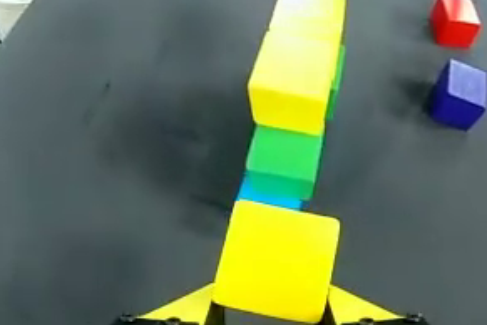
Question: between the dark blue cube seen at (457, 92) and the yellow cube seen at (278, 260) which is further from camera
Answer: dark blue cube

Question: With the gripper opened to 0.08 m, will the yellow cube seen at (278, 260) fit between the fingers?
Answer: Yes.

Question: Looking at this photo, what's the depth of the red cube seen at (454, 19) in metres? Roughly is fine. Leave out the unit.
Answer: 0.23

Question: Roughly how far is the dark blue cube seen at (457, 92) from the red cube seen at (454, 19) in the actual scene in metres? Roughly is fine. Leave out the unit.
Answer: 0.07

